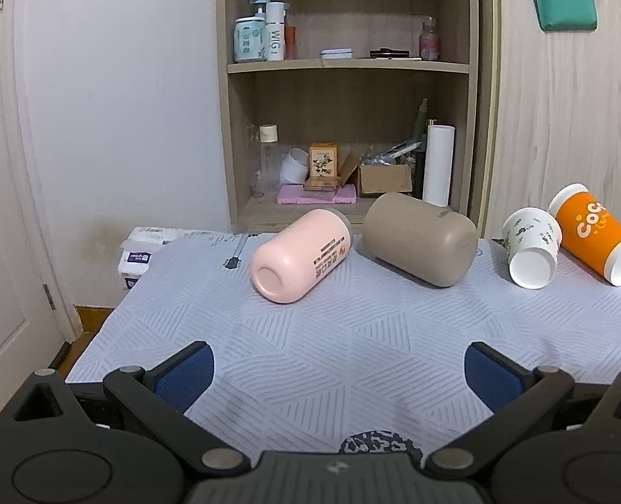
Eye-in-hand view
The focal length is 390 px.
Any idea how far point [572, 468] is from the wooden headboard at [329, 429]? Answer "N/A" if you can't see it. N/A
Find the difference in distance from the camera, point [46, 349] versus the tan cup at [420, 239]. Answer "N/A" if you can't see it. 0.865m
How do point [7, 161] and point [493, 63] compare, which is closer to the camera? point [493, 63]
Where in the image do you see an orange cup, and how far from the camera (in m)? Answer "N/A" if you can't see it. [596, 239], 0.369m
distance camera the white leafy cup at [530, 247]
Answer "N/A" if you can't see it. 0.347m
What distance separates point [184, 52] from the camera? 0.962m
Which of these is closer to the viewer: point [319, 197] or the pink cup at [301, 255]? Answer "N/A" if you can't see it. the pink cup at [301, 255]
